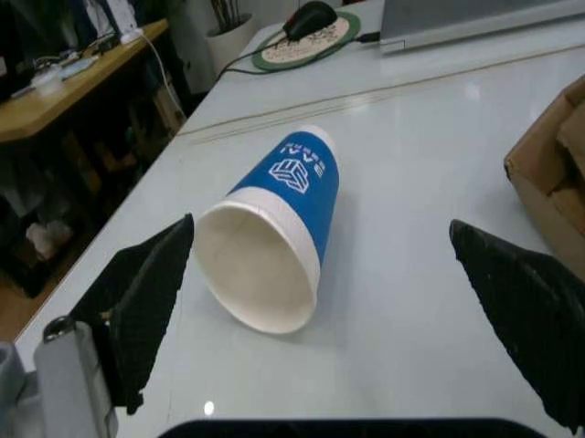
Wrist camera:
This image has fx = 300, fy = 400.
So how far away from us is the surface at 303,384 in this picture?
0.183 meters
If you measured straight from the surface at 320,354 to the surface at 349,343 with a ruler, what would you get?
0.020 meters
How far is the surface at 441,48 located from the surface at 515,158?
0.253 meters
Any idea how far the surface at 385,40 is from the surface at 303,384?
0.389 meters
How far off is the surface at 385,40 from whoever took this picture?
0.429 meters
